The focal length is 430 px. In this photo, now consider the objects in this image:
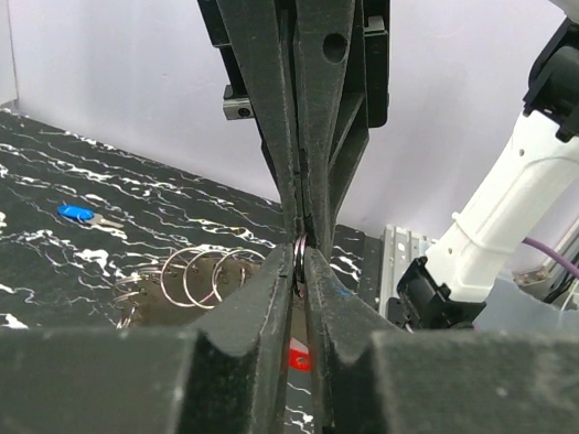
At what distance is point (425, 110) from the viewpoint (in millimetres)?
664

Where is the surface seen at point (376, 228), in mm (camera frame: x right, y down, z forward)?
(162, 21, 802)

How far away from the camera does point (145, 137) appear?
801mm

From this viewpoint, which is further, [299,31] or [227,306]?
[299,31]

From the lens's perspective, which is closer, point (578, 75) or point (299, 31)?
point (299, 31)

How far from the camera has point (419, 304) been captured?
471 millimetres

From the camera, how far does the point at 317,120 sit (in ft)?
0.485

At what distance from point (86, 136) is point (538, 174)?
0.748 meters

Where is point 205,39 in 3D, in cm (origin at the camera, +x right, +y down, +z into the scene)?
(-13.2, -28.0, 67.4)

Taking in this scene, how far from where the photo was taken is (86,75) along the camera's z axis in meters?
0.767

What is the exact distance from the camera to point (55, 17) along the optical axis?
723 millimetres

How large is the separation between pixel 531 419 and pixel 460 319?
1.524 feet

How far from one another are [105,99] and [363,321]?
815mm

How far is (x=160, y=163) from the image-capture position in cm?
78.2

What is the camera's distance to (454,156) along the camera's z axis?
27.31 inches

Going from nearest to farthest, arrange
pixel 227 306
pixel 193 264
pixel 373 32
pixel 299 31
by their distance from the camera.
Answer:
pixel 227 306
pixel 299 31
pixel 373 32
pixel 193 264

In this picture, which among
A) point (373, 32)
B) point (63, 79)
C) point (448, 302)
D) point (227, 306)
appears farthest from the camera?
point (63, 79)

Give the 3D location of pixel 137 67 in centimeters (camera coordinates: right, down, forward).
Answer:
(-25.8, -25.4, 73.1)

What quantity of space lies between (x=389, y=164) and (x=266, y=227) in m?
0.234

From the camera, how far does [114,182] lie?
2.302ft

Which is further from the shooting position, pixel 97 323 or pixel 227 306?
pixel 97 323

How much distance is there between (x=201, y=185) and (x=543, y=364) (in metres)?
0.749

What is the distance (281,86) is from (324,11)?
2.8 centimetres
